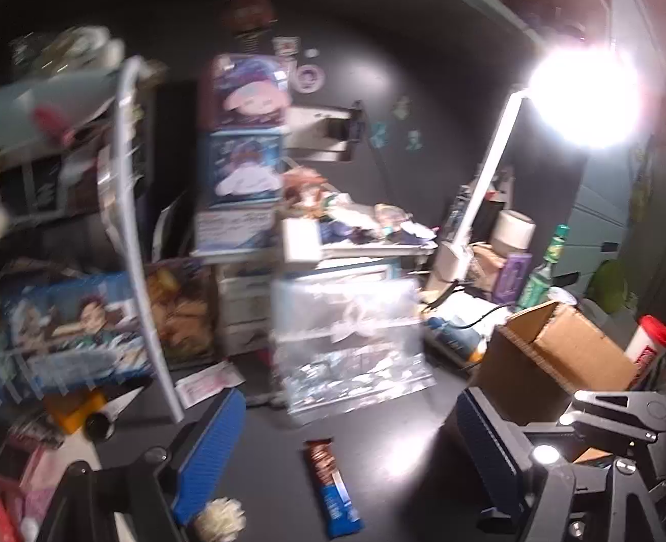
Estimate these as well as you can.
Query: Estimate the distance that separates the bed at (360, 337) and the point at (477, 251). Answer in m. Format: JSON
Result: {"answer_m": null}
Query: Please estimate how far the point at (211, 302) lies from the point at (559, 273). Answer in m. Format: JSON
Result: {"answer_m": 1.07}
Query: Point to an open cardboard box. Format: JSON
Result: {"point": [555, 353]}
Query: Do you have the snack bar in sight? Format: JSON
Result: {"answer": true}
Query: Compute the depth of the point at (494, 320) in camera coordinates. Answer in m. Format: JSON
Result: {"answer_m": 0.44}
